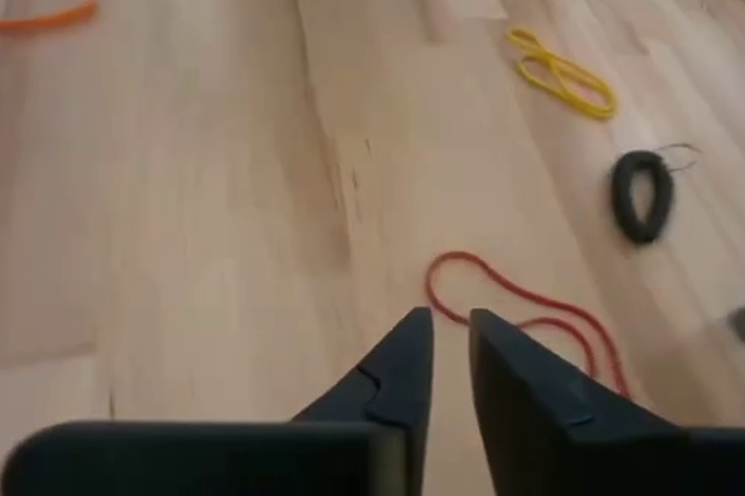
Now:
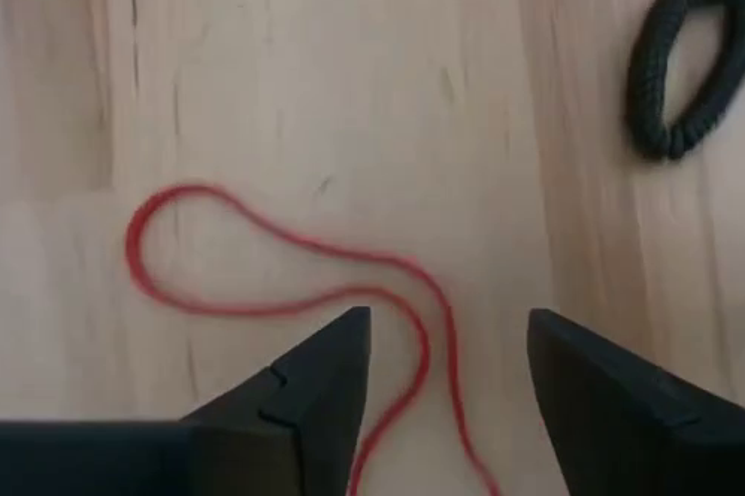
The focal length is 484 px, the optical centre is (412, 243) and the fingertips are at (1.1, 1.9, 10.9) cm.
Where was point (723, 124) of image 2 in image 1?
[668, 222]
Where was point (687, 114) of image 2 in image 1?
[649, 219]
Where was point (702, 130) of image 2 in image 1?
[659, 225]
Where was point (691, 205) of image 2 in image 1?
[668, 267]
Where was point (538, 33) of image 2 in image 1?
[558, 186]
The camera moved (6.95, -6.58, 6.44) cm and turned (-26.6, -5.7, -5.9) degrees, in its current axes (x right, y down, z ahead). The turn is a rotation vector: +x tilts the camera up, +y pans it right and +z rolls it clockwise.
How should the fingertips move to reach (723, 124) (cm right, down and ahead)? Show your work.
Same point in image 1: (668, 222)
Lens distortion: small
Corrected for the turn = (668, 222) rotated by (26.6, 5.7, 5.9) degrees = (788, 1)
Disparity in y = 1 - 124 = -123 px
Pixels from centre = 1 - 243 = -242 px
Depth = (focal length * move down - pixels from centre * move ahead) / disparity = (484 * (-6.58) - (-242) * 6.44) / (-123) = (-3184.72 - (-1558.48)) / (-123) = -1626.24 / (-123) = 13.2 cm
Right of the camera = (x - centre x) * depth / focal length = (723 - 412) * 13.2 / 484 = 8.5 cm
Down from the camera = (y - centre y) * depth / focal length = (124 - 243) * 13.2 / 484 = -3.2 cm
Offset = (right, down, depth) - fingertips = (8.5, -3.2, 13.2) - (1.1, 1.9, 10.9) = (7.4, -5.1, 2.3) cm
Between the fingers? no
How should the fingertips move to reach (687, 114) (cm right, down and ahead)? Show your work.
Same point in image 1: (649, 219)
Lens distortion: small
Corrected for the turn = (649, 219) rotated by (26.6, 5.7, 5.9) degrees = (766, -5)
Disparity in y = -5 - 114 = -119 px
Pixels from centre = -5 - 243 = -248 px
Depth = (focal length * move down - pixels from centre * move ahead) / disparity = (484 * (-6.58) - (-248) * 6.44) / (-119) = (-3184.72 - (-1597.12)) / (-119) = -1587.6 / (-119) = 13.3 cm
Right of the camera = (x - centre x) * depth / focal length = (687 - 412) * 13.3 / 484 = 7.6 cm
Down from the camera = (y - centre y) * depth / focal length = (114 - 243) * 13.3 / 484 = -3.5 cm
Offset = (right, down, depth) - fingertips = (7.6, -3.5, 13.3) - (1.1, 1.9, 10.9) = (6.5, -5.4, 2.4) cm
Between the fingers? no
